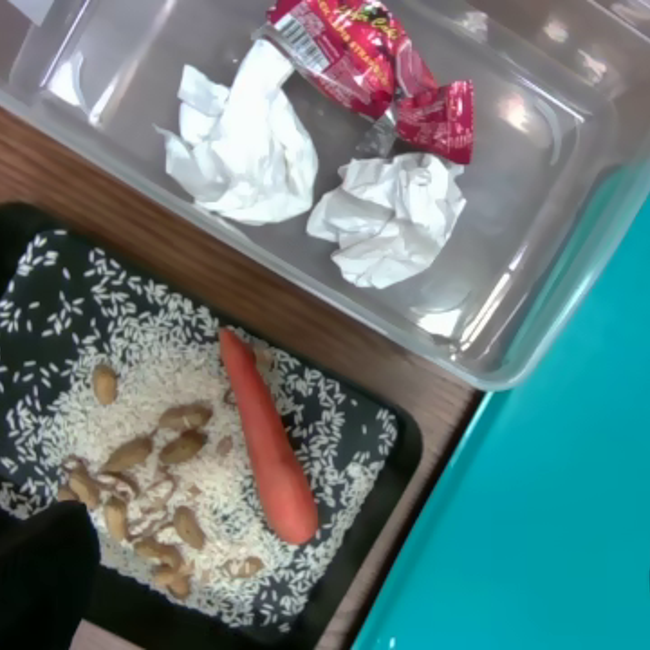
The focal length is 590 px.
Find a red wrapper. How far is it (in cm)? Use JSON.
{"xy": [342, 37], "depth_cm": 31.7}
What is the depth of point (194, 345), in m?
0.349
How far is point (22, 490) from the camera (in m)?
0.348
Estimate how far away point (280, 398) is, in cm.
35.3
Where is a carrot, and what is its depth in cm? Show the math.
Position in the image: (286, 490)
Endpoints: (230, 330), (301, 543)
Apparent span = sqrt((301 - 230)^2 + (543 - 330)^2) = 225 px
Real span ≈ 12.8 cm
Depth = focal length * real span / apparent span = 590 * 12.8 / 225 = 33.6 cm
